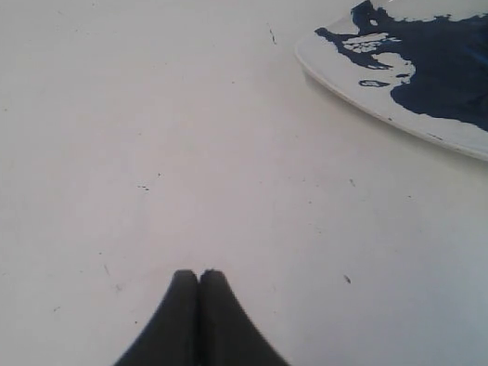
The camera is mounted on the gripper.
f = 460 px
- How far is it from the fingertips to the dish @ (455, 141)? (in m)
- approx. 0.252 m
